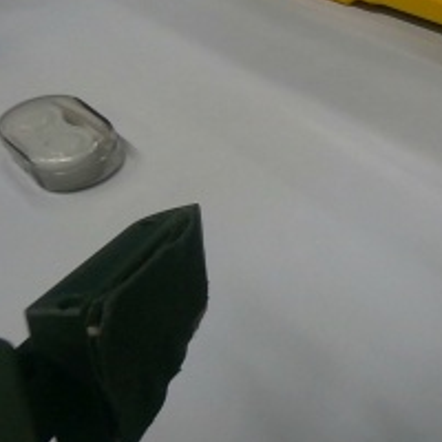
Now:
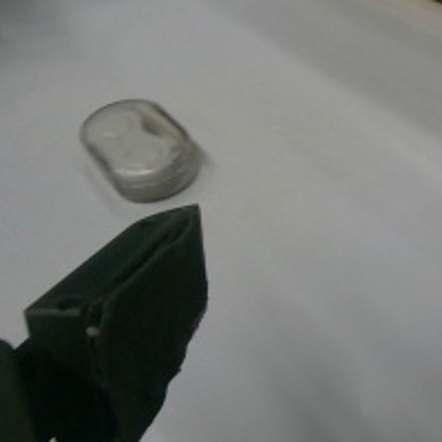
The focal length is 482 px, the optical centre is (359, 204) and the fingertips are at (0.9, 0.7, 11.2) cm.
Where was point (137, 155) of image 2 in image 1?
[57, 145]
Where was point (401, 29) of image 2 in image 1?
[326, 32]
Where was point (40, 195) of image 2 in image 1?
out of view
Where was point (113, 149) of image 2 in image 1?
[32, 140]
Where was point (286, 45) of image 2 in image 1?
[213, 47]
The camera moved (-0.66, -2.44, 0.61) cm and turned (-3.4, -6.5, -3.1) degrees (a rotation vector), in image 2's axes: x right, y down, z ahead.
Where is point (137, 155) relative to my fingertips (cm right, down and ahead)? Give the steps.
Same point in image 1: (57, 145)
Lens distortion: small
With the camera's turn undone = (57, 145) rotated by (3.4, 6.5, 3.1) degrees = (130, 106)
Shift in y = 106 − 155 = -49 px
Pixels from centre = 106 − 204 = -98 px
Depth = (focal length × move down − pixels from centre × move ahead) ÷ shift = (482 × (-2.44) − (-98) × 0.61) ÷ (-49) = (-1176.08 − (-59.78)) ÷ (-49) = -1116.3 ÷ (-49) = 22.8 cm
Right of the camera = (x − centre x) × depth ÷ focal length = (137 − 359) × 22.8 ÷ 482 = -10.5 cm
Down from the camera = (y − centre y) × depth ÷ focal length = (155 − 204) × 22.8 ÷ 482 = -2.3 cm
From the fingertips = (right, down, depth) − fingertips = (-10.5, -2.3, 22.8) − (0.9, 0.7, 11.2) = (-11.4, -3.0, 11.6) cm
Is that point where the fingertips would close? no
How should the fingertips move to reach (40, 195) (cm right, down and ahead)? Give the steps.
Same point in image 1: out of view, so can't triangulate
Depth by eye ≈ 23.0 cm
Right of the camera = (x − centre x) × depth ÷ focal length = (40 − 359) × 23.0 ÷ 482 = -15.2 cm
Down from the camera = (y − centre y) × depth ÷ focal length = (195 − 204) × 23.0 ÷ 482 = -0.4 cm
From the fingertips = (right, down, depth) − fingertips = (-15.2, -0.4, 23.0) − (0.9, 0.7, 11.2) = (-16.1, -1.1, 11.8) cm
Is that point where the fingertips would close? no
